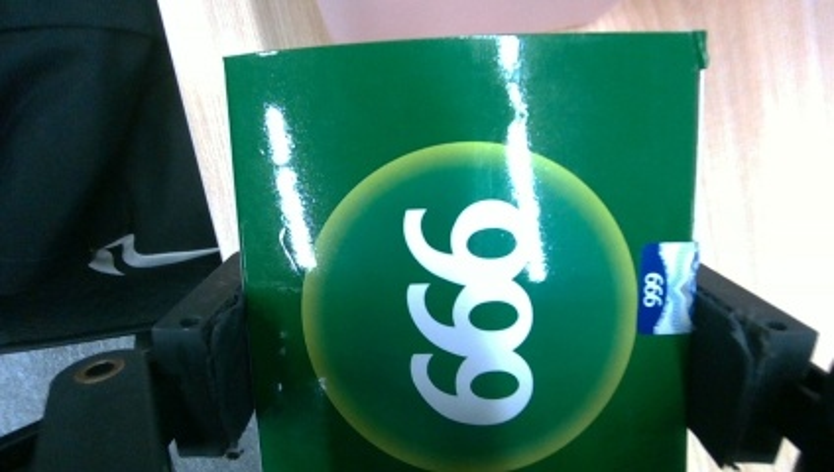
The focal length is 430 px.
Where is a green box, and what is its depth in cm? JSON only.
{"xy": [465, 168], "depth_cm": 6.8}
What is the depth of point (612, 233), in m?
0.069
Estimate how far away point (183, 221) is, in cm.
31.0
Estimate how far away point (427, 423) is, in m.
0.073
